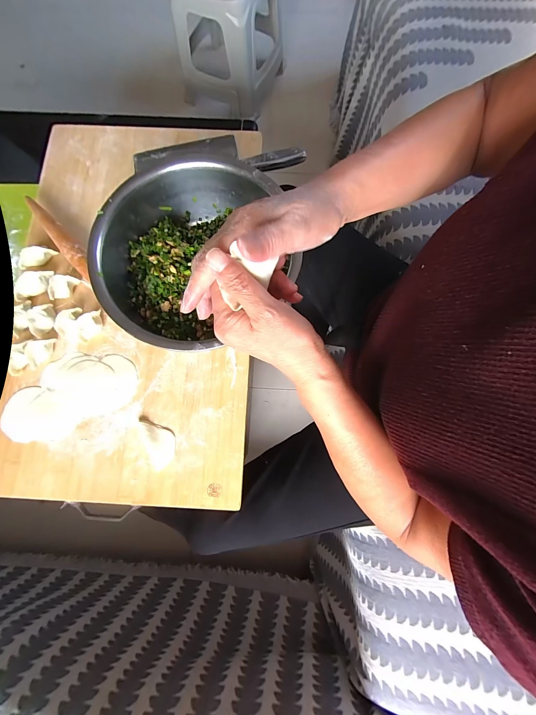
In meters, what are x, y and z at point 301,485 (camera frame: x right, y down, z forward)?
(0.051, 0.196, 0.408)

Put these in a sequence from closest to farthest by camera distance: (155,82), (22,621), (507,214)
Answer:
(507,214)
(22,621)
(155,82)

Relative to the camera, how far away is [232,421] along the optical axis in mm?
411

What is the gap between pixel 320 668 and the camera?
459 mm

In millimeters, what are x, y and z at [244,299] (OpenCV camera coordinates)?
(-16, -40, 185)

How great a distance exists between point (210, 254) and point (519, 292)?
187mm

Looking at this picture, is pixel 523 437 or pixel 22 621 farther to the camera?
pixel 22 621

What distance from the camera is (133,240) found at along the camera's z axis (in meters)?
0.426

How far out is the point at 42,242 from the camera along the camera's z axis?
18.15 inches

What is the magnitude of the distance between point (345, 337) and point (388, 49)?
72.6 centimetres

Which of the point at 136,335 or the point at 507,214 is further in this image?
the point at 136,335

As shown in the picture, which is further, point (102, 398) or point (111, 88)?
point (111, 88)

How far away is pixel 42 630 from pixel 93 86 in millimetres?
1853

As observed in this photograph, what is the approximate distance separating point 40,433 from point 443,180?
0.614 metres

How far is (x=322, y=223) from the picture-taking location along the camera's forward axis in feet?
0.617

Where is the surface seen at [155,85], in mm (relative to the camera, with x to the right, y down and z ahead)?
(-485, -1176, 1160)

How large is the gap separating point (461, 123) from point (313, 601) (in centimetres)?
82.5

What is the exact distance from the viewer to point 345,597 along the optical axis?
0.524 meters

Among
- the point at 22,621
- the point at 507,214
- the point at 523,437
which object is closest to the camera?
the point at 523,437

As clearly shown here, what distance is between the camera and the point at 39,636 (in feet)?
1.488

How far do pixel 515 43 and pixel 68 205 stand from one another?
94.7 centimetres

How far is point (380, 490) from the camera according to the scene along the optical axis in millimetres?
243

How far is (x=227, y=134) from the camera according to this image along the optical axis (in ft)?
1.654
